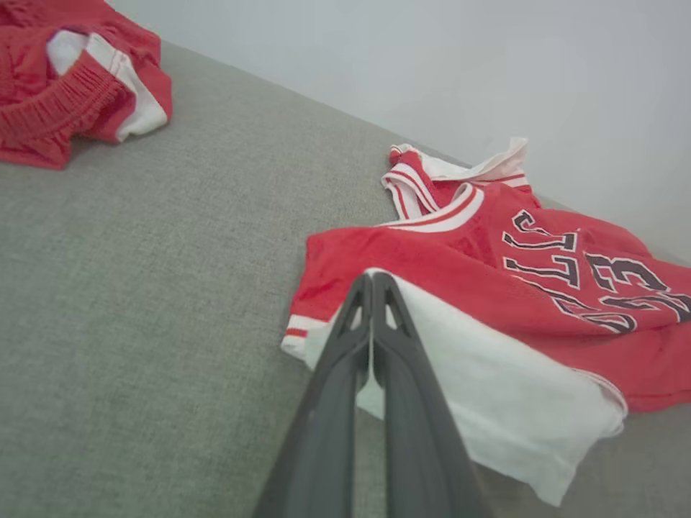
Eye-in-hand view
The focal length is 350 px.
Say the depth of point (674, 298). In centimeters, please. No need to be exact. 24 centimeters
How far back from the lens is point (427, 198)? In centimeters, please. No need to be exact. 27 centimeters
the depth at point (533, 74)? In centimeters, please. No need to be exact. 53 centimeters
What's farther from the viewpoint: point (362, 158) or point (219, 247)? point (362, 158)
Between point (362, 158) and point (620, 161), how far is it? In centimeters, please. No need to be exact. 57 centimeters
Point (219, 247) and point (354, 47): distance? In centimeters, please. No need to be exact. 47 centimeters
